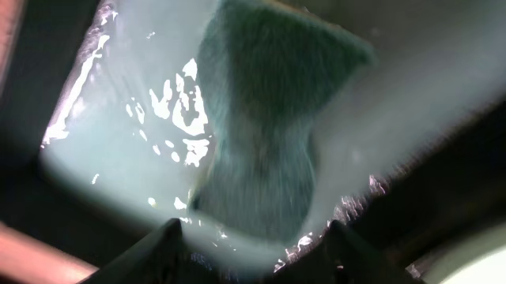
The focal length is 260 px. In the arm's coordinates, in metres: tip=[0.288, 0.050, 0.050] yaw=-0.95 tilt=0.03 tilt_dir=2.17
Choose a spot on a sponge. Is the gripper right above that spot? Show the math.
Sponge: at (269, 118)
Going straight down, the gripper lands at: (255, 174)
Gap right in the image ≈ 0.006 m
Gap up in the image ≈ 0.029 m
Image right, in the arm's axes = (cos(yaw), sin(yaw)) = (cos(-0.95), sin(-0.95)) = (0.582, -0.813)
Image up, in the arm's axes = (-sin(yaw), cos(yaw)) = (0.813, 0.582)
Move = gap right * image right + gap up * image up = 0.006 * (0.582, -0.813) + 0.029 * (0.813, 0.582) = (0.027, 0.012) m
New position = tip + move = (0.288, 0.050) + (0.027, 0.012) = (0.315, 0.062) m
Length of the move = sqrt(0.027^2 + 0.012^2) = 0.030 m
Lined up (within 0.02 m)? 0.030 >= 0.02, so no
